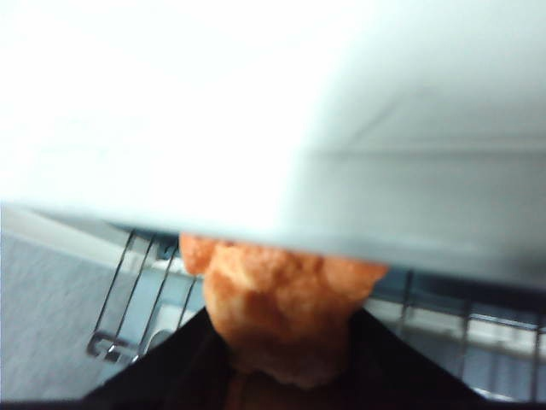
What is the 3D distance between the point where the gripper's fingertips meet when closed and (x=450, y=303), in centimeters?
11.4

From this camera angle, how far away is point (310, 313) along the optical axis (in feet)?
0.259

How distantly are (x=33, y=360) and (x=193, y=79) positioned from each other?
0.424 m

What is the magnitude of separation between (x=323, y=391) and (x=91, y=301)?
351mm

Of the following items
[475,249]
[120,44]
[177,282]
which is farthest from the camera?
[177,282]

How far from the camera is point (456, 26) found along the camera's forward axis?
65 mm

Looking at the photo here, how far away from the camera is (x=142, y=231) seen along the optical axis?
0.860ft

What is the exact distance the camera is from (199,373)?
8.0cm

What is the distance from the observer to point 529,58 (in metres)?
0.063

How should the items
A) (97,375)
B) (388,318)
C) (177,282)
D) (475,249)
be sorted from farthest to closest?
1. (97,375)
2. (177,282)
3. (388,318)
4. (475,249)

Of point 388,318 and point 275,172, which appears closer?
point 275,172

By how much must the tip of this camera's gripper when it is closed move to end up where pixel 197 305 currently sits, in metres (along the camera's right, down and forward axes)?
(-0.061, 0.045, 0.159)

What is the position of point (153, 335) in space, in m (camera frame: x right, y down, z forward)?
(-0.093, 0.097, 0.286)

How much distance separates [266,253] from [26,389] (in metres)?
0.415

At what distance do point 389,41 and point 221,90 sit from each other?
0.030m

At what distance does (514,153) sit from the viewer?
0.064 metres

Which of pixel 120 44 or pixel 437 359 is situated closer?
pixel 120 44

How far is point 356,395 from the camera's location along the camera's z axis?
8.8 cm

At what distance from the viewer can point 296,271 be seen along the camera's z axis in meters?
0.079

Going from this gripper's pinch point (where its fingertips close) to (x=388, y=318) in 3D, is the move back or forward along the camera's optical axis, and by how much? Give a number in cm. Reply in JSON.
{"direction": "forward", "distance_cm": 7.8}

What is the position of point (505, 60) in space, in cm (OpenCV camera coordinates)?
(3.7, -2.4, 6.4)

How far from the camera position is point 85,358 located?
1.138ft

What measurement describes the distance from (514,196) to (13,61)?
13.9 cm

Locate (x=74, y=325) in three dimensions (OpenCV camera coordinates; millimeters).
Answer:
(-198, 117, 372)

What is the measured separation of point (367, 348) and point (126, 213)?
5.6cm

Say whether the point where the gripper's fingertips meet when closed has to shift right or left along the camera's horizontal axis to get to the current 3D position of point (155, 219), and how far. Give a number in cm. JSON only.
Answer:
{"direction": "left", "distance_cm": 2.3}

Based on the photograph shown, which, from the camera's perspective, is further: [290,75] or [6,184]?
[6,184]
